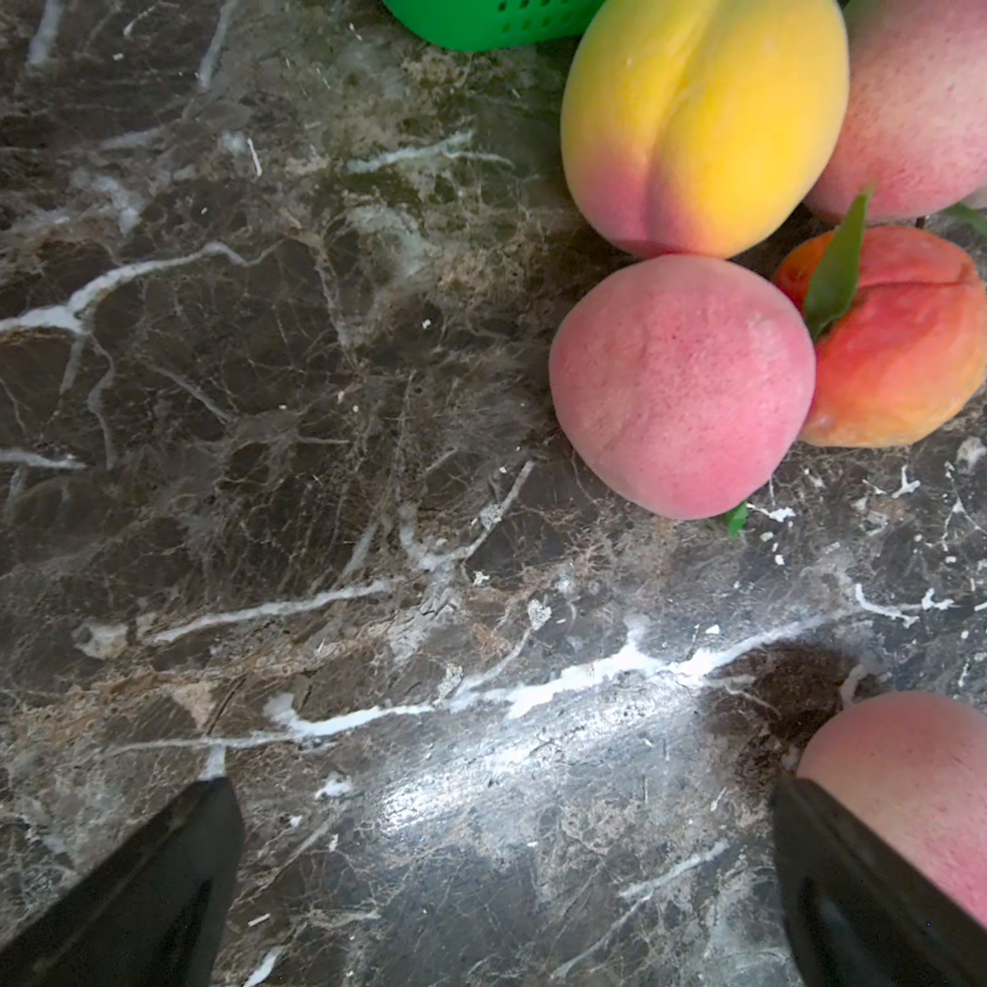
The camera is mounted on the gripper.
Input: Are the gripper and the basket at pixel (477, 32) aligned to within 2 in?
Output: nope
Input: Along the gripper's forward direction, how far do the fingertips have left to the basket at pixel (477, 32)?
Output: about 17.3 cm
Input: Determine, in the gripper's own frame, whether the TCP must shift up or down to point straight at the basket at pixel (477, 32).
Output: up
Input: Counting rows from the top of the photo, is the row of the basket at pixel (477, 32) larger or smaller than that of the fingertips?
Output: smaller
